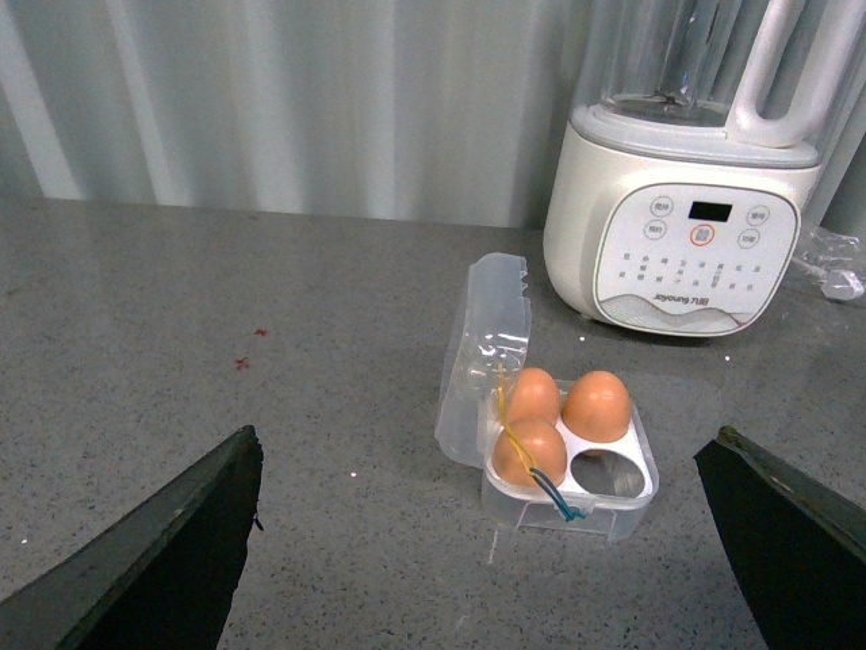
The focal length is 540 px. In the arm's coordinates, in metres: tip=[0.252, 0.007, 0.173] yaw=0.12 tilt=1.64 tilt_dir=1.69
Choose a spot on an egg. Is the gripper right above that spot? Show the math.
Egg: at (597, 412)
Going straight down, the gripper lands: below the picture
Offset right in the picture ≈ 0.093 m
Offset up in the picture ≈ 0.186 m
Picture right, in the arm's axes = (cos(yaw), sin(yaw)) = (cos(0.12), sin(0.12)) = (0.993, 0.120)
Picture up, in the arm's axes = (-sin(yaw), cos(yaw)) = (-0.120, 0.993)
Move = offset right · picture right + offset up · picture up = 0.093 · (0.993, 0.120) + 0.186 · (-0.120, 0.993) = (0.070, 0.196) m
Goal = tip + move = (0.252, 0.007) + (0.070, 0.196) = (0.322, 0.203) m
Length of the move = √(0.070² + 0.196²) = 0.208 m
Lined up (within 0.02 m)? 0.208 ≥ 0.02, so no
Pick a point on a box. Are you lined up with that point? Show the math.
Box: at (609, 486)
Going straight down, the gripper lands: below the picture
Offset right in the picture ≈ 0.099 m
Offset up in the picture ≈ 0.161 m
Picture right, in the arm's axes = (cos(yaw), sin(yaw)) = (cos(0.12), sin(0.12)) = (0.993, 0.120)
Picture up, in the arm's axes = (-sin(yaw), cos(yaw)) = (-0.120, 0.993)
Move = offset right · picture right + offset up · picture up = 0.099 · (0.993, 0.120) + 0.161 · (-0.120, 0.993) = (0.079, 0.172) m
Goal = tip + move = (0.252, 0.007) + (0.079, 0.172) = (0.331, 0.179) m
Length of the move = √(0.079² + 0.172²) = 0.189 m
Lined up (within 0.02 m)? 0.189 ≥ 0.02, so no
